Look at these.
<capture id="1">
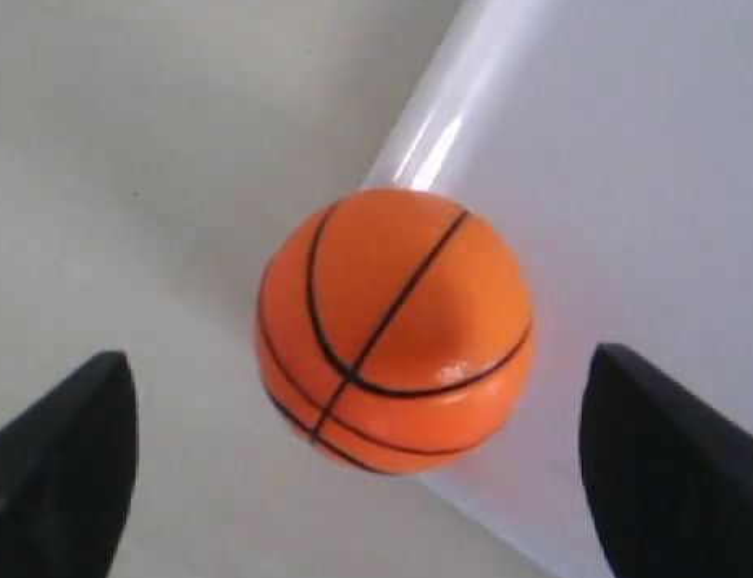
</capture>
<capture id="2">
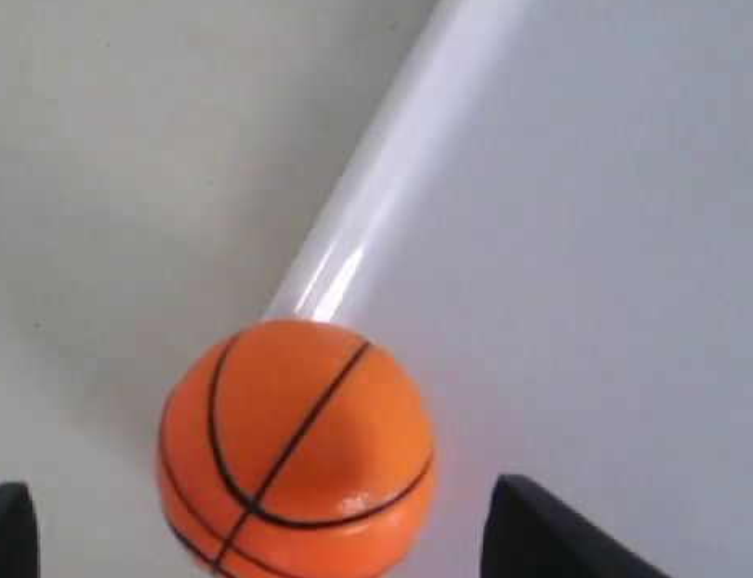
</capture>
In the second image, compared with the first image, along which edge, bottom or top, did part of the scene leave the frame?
bottom
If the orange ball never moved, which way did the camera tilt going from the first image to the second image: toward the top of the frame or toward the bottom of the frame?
toward the top of the frame
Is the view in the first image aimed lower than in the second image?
yes
